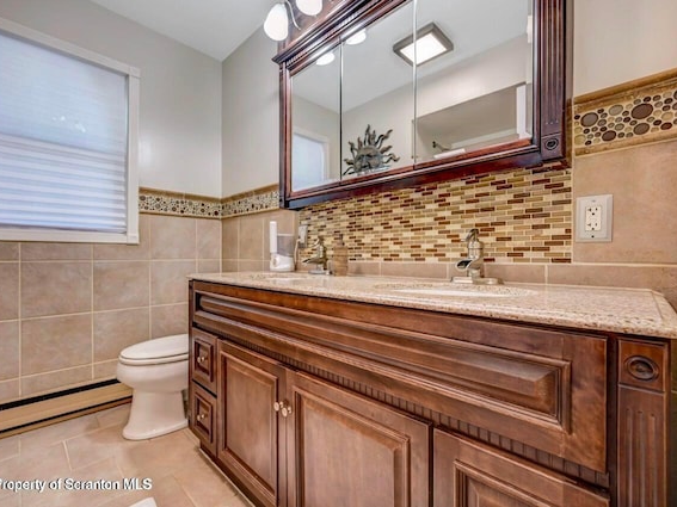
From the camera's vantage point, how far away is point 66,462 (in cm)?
141

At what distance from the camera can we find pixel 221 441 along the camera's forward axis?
1.28m

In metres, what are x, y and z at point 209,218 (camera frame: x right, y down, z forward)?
(-0.98, -0.26, 2.40)

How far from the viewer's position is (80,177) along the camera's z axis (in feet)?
6.08

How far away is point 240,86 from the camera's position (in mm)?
2263

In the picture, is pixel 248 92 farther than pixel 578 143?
Yes

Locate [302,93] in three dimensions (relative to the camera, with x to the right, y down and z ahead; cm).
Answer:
(-19, -85, 170)

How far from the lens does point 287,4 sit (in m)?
1.67

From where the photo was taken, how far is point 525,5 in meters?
0.97

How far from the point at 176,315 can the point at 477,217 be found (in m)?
2.03

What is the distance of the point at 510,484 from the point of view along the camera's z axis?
22.1 inches

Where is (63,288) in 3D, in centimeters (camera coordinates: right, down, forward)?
(-157, 20, 179)

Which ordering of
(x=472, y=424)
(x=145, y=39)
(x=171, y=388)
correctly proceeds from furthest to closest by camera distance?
(x=145, y=39) > (x=171, y=388) > (x=472, y=424)

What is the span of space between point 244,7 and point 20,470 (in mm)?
2622

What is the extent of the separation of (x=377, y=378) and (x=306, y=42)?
161 centimetres

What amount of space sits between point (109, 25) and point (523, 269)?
262 cm

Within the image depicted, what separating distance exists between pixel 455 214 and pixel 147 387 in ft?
5.46

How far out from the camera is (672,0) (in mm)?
817

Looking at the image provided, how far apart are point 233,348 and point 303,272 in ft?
2.11

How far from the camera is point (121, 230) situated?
78.6 inches

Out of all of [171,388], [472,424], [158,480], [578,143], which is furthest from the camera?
[171,388]

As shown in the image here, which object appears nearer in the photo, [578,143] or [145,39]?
[578,143]

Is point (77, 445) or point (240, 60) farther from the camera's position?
point (240, 60)
